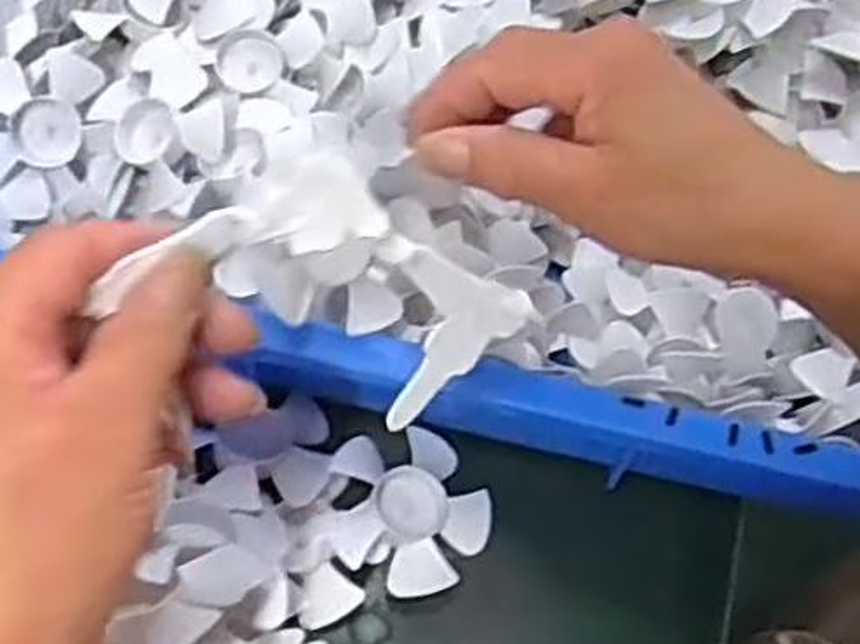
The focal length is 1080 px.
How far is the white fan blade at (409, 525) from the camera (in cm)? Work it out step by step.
Endpoints: (411, 429), (409, 600)
Real span ≈ 7.3 cm
Span in the image = sqrt((411 - 409)^2 + (600 - 429)^2) = 171 px
Depth = focal length * real span / span in the image = 1080 * 7.3 / 171 = 46.1 cm
